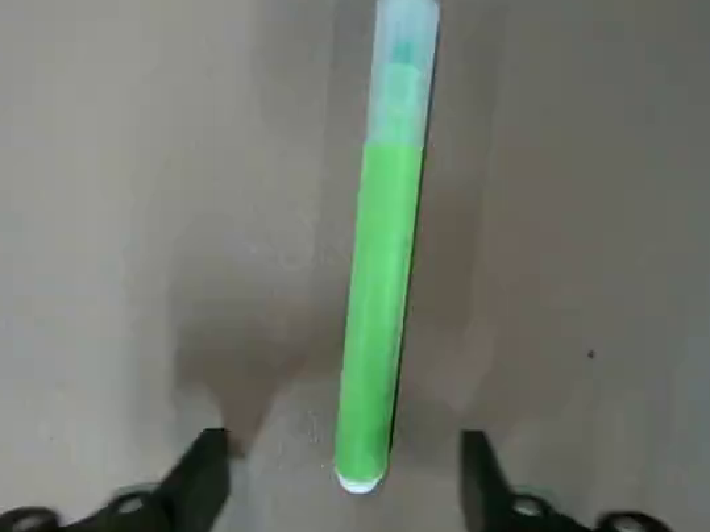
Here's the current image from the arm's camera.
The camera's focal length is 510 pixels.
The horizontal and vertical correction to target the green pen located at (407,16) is 2cm to the right and 12cm up.
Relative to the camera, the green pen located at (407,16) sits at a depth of 13cm.
